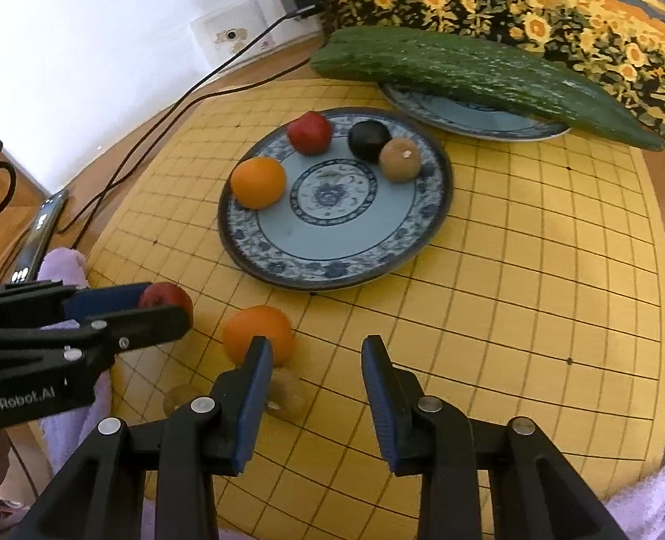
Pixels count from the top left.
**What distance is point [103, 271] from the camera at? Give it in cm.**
22.4

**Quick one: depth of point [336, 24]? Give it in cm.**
32.2

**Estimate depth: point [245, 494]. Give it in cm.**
12.6

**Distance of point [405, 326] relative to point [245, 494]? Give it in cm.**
11.8

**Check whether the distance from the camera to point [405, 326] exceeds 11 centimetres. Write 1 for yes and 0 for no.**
1

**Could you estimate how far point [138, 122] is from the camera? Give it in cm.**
35.3

